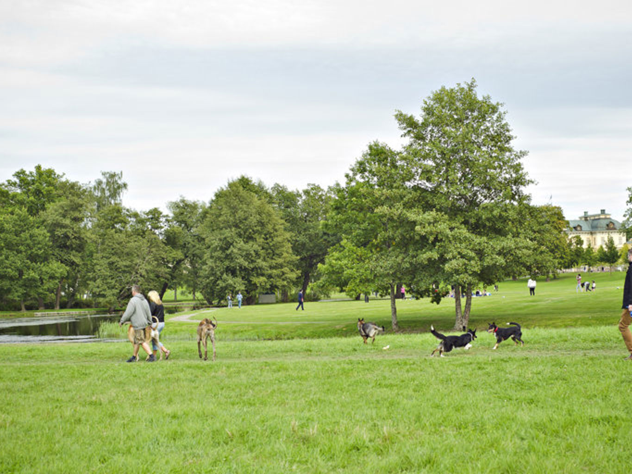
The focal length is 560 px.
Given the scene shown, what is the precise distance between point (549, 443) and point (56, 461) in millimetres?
5896

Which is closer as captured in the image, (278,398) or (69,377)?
(278,398)

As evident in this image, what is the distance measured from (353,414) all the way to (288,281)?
225 ft

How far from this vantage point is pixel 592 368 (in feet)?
36.6

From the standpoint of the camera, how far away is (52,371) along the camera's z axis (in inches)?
549

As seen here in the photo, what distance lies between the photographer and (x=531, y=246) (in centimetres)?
3001

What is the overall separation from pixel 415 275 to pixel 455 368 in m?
20.2

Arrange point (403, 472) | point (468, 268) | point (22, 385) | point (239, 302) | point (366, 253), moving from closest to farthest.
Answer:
point (403, 472)
point (22, 385)
point (468, 268)
point (366, 253)
point (239, 302)

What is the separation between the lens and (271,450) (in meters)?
6.84

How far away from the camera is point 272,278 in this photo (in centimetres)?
7479

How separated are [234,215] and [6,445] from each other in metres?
70.1

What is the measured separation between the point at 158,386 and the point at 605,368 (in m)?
9.02

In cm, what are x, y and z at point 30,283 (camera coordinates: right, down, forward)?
(-3892, 635, 7522)

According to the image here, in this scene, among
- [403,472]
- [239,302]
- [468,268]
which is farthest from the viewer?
[239,302]

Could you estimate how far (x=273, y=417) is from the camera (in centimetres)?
833

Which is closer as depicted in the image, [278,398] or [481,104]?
[278,398]

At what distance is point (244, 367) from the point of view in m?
13.7

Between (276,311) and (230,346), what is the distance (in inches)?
1225

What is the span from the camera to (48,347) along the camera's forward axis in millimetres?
23095

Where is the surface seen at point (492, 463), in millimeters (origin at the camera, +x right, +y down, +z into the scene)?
(1943, 2486, 6136)

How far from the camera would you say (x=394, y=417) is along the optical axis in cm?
817

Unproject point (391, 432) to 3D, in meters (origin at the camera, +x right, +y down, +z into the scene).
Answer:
(0.99, 2.57, 7.34)

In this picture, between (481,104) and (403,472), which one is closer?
(403,472)
